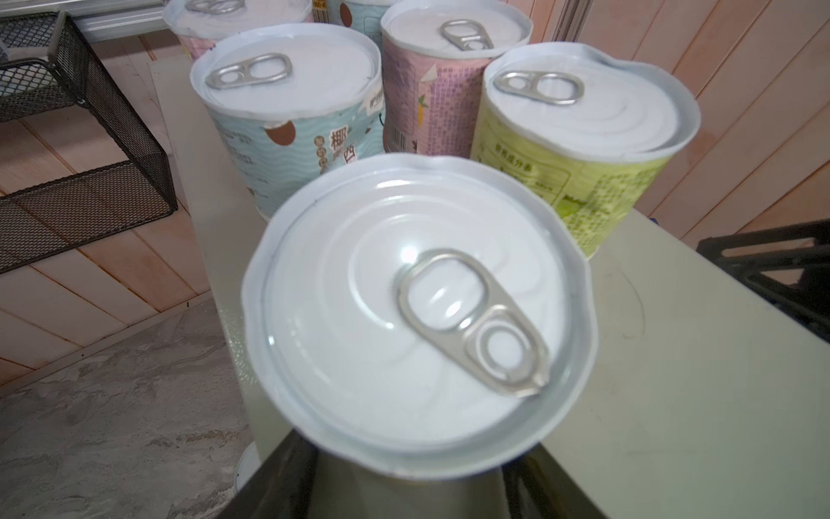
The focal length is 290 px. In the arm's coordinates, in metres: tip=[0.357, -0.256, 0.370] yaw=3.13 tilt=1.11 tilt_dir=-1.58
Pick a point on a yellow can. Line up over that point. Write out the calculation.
Yellow can: pixel (586, 120)
Where the gripper would land: (404, 441)
Gap right in the image: about 0.066 m
Gap up in the image: about 0.085 m
Image right, in the arm's axes = (cos(yaw), sin(yaw)) = (cos(3.13), sin(3.13)) = (-1.000, 0.012)
Image up, in the arm's axes = (-sin(yaw), cos(yaw)) = (-0.012, -1.000)
Move = gap right * image right + gap up * image up = 0.066 * (-1.000, 0.012) + 0.085 * (-0.012, -1.000) = (-0.067, -0.084) m
Target = tip + move = (0.357, -0.256) + (-0.067, -0.084) = (0.290, -0.340) m
Length of the move = sqrt((-0.067)^2 + (-0.084)^2) = 0.107 m
Lined up to begin with (within 0.02 m)? 0.107 >= 0.02, so no
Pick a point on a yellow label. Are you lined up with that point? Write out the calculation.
Yellow label: pixel (592, 191)
Where the gripper would land: (404, 441)
Gap right in the image: about 0.066 m
Gap up in the image: about 0.064 m
Image right, in the arm's axes = (cos(yaw), sin(yaw)) = (cos(3.13), sin(3.13)) = (-1.000, 0.012)
Image up, in the arm's axes = (-sin(yaw), cos(yaw)) = (-0.012, -1.000)
Move = gap right * image right + gap up * image up = 0.066 * (-1.000, 0.012) + 0.064 * (-0.012, -1.000) = (-0.067, -0.063) m
Target = tip + move = (0.357, -0.256) + (-0.067, -0.063) = (0.290, -0.319) m
Length of the move = sqrt((-0.067)^2 + (-0.063)^2) = 0.092 m
Lined up (within 0.02 m)? 0.092 >= 0.02, so no
